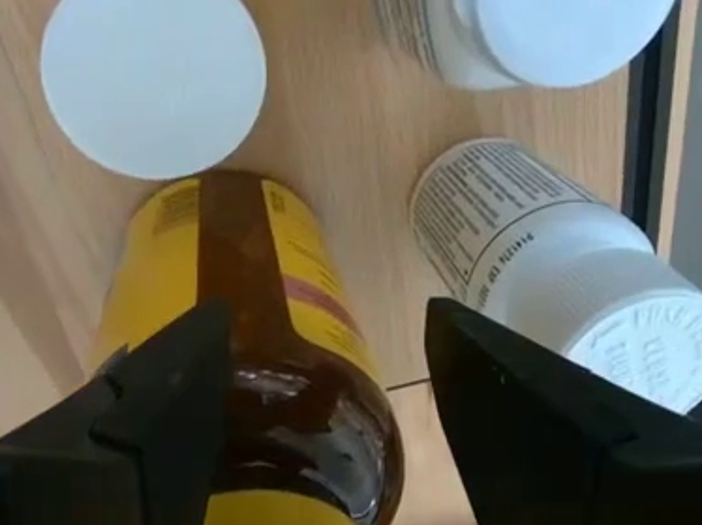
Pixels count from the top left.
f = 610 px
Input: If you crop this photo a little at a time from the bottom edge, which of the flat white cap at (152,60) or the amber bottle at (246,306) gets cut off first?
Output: The amber bottle
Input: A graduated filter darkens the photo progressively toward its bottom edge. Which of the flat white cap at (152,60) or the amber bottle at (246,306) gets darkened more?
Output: The amber bottle
